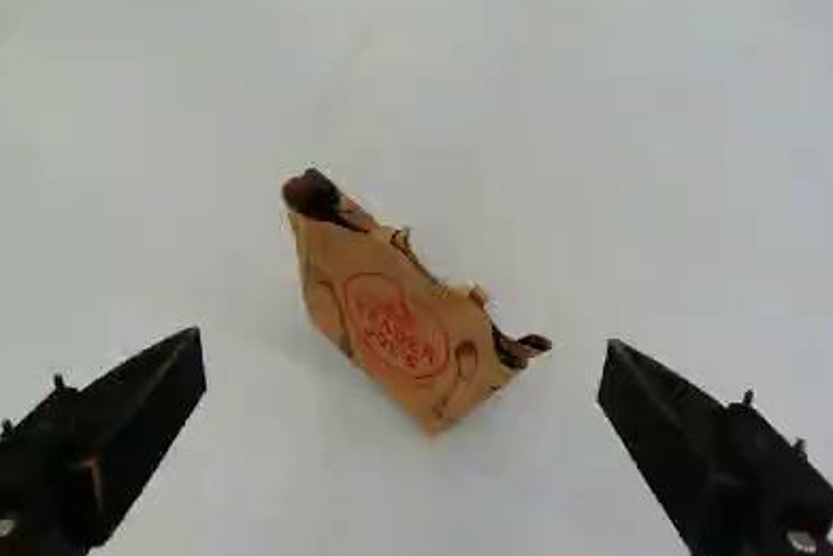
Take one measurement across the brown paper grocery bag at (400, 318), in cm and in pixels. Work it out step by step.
Physical size ≈ 31.3 cm
Edges: (294, 236), (494, 391)
Apparent size = √((494 − 294)² + (391 − 236)²) = 253 px
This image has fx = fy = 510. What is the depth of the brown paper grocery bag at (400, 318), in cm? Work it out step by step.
Distance = focal length × physical size / apparent size = 510 × 31.3 / 253 = 63.1 cm
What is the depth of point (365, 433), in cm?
84.4
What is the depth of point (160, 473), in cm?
81.7
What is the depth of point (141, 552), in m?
0.779
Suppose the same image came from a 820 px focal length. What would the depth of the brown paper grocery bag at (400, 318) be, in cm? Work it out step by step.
Distance = focal length × physical size / apparent size = 820 × 31.3 / 253 = 101.4 cm
